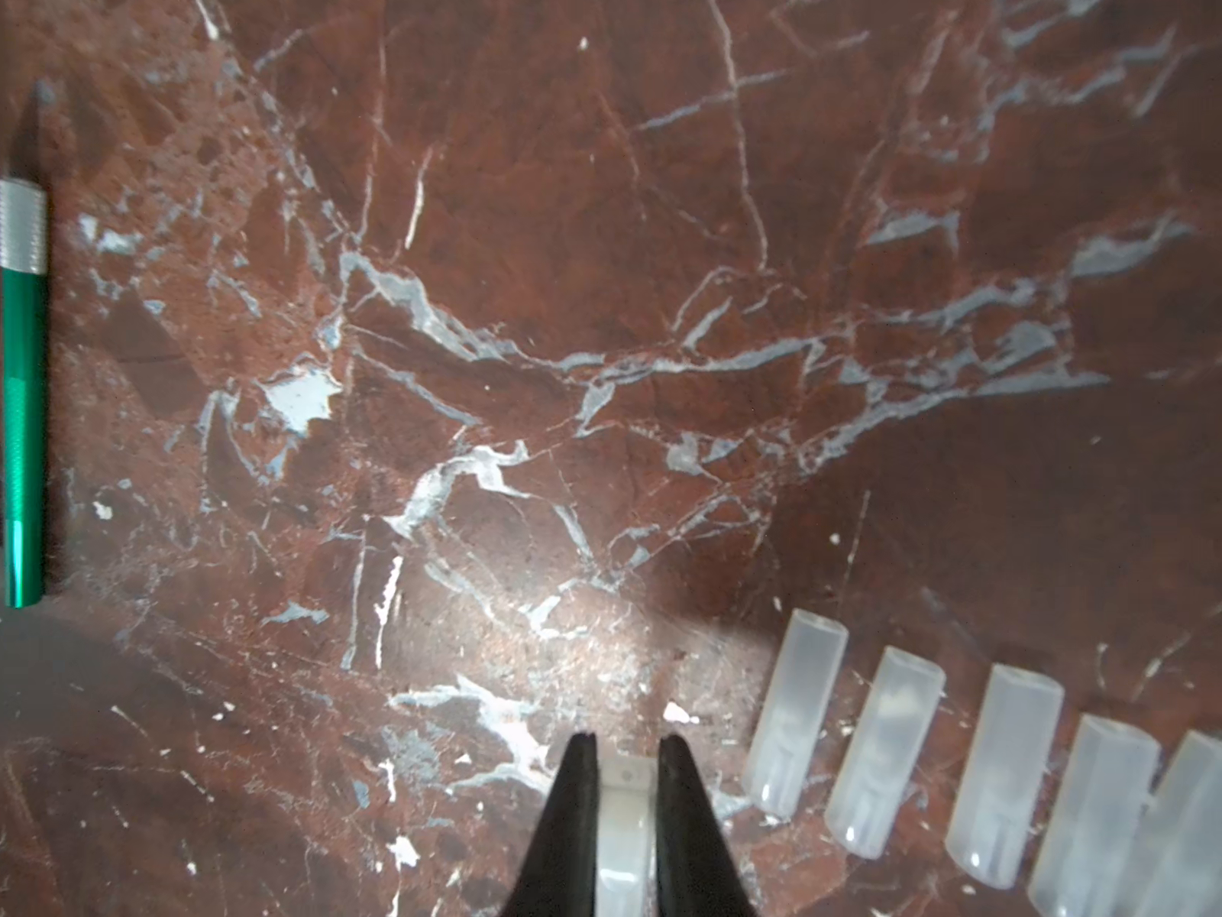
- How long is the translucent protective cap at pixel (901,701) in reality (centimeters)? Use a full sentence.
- Measured along its longest side, the translucent protective cap at pixel (901,701) is about 4.1 centimeters.
